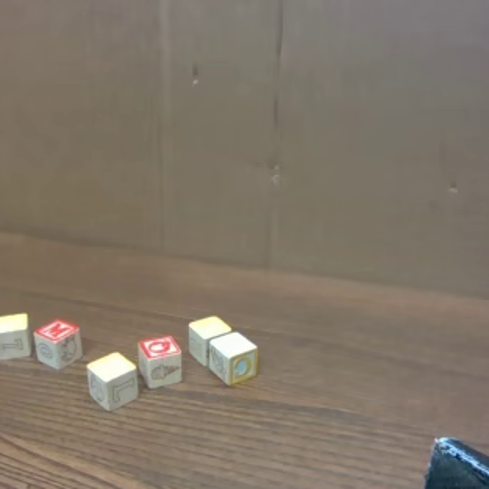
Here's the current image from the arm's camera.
Q: Would the white block at pixel <111, 372> make it through a 0.08 meters-wide passage?
a) No b) Yes
A: b
Q: What distance is there between the white block at pixel <111, 372> and the pale block at pixel <208, 327>?
a) 0.104 meters b) 0.073 meters
A: a
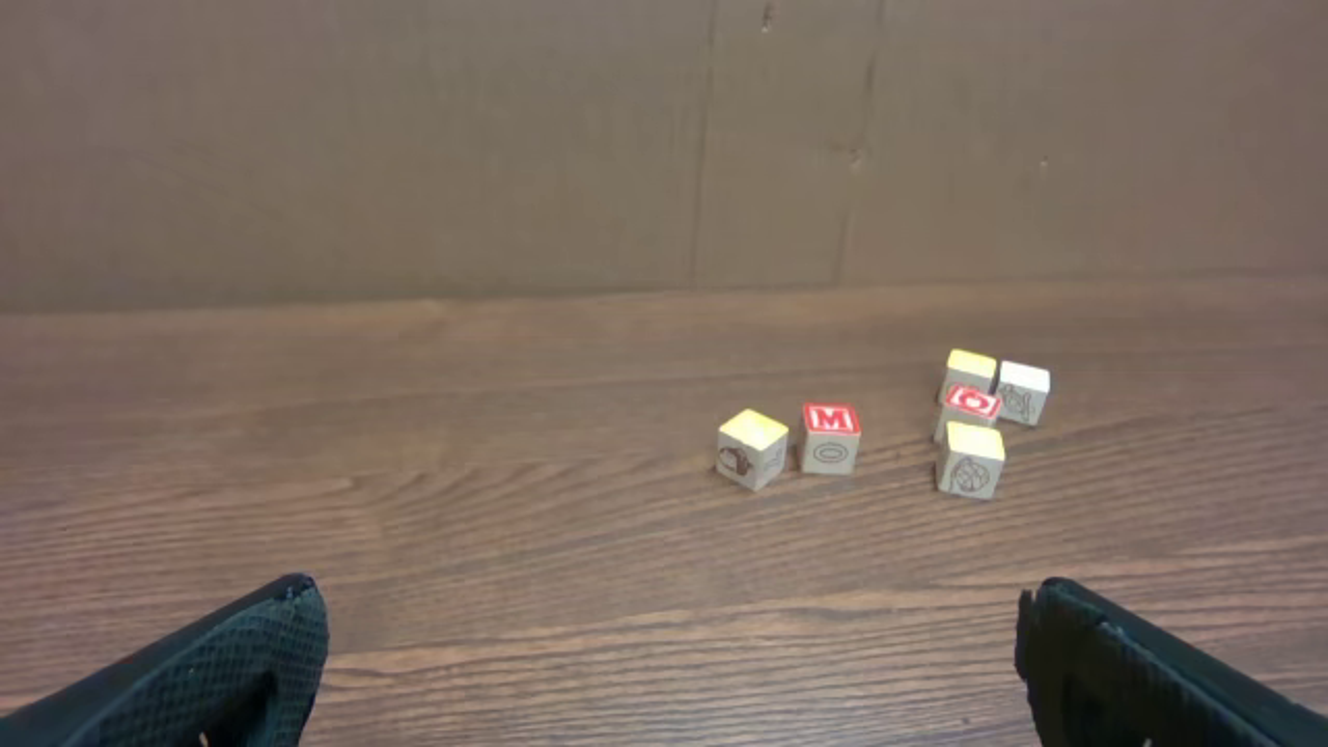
Q: What distance is there between the yellow block at pixel <970, 438> and the white block at pixel <833, 426>?
a) 0.078 meters b) 0.155 meters
A: a
